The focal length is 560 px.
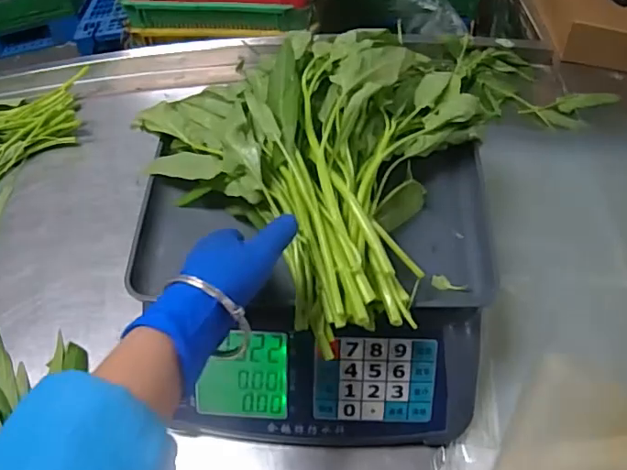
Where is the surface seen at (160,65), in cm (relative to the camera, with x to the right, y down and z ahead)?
(-25.4, -29.0, 89.9)

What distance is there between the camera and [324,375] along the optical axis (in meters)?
0.508

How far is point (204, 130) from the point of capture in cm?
57.7

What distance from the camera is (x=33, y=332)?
2.031ft

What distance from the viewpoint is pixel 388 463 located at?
521mm

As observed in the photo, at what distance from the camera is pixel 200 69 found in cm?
88.6

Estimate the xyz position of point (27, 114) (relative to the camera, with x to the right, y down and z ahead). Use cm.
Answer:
(-44.4, -19.6, 78.7)

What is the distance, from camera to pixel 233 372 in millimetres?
513

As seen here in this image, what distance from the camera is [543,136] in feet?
2.574

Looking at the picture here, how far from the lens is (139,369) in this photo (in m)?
0.280

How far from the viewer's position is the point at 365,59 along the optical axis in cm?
51.4
